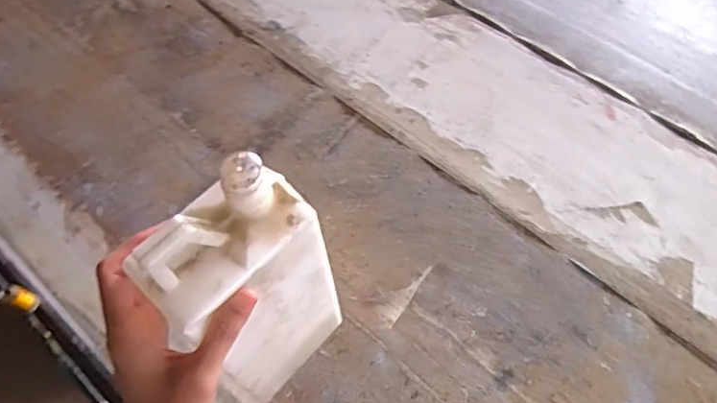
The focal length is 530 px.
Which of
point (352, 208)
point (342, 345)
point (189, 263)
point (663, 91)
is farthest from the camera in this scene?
point (663, 91)

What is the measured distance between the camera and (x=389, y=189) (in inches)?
22.23

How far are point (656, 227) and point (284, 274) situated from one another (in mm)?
414

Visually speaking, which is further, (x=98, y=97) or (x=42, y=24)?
(x=42, y=24)

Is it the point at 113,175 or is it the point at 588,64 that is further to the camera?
the point at 588,64

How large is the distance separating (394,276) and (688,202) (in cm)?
31.5

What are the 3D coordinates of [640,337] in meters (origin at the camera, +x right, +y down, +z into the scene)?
(0.256, 0.123, 0.492)

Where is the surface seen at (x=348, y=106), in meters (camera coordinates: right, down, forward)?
(-0.011, -0.110, 0.615)

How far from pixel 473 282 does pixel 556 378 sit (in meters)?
0.108

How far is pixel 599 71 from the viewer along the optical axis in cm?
63.8

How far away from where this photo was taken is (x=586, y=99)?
61.6 centimetres

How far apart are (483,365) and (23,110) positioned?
1.846 ft

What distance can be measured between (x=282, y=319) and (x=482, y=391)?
0.217 m

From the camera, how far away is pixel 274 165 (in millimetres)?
567

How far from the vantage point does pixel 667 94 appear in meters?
0.618

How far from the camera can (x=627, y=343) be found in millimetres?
490

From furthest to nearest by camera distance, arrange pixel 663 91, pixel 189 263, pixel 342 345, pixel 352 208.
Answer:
pixel 663 91, pixel 352 208, pixel 342 345, pixel 189 263

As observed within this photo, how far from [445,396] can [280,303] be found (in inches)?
8.29

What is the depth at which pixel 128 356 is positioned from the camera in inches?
10.91

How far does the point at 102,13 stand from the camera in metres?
0.685

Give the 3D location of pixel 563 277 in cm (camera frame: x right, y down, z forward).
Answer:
(19.7, 7.3, 51.7)

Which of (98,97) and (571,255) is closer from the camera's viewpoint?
(571,255)

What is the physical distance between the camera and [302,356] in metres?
0.421
